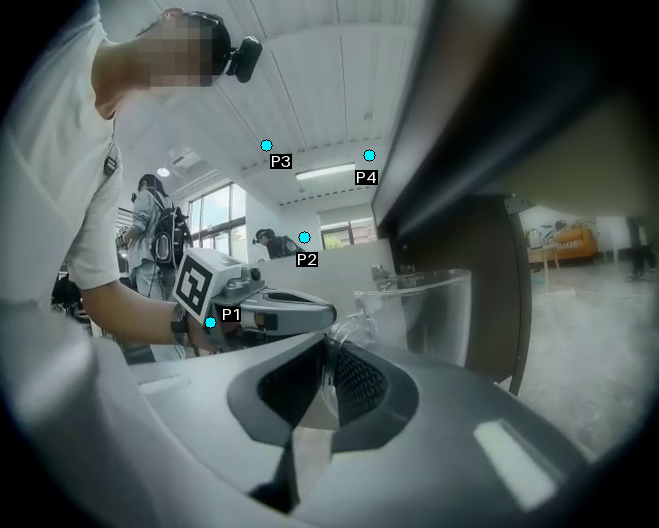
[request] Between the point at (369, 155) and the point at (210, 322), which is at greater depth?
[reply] point at (369, 155)
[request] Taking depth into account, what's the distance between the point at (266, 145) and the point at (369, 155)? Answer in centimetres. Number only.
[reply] 197
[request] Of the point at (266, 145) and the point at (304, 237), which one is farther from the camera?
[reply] point at (304, 237)
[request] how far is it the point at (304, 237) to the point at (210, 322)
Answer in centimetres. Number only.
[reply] 458
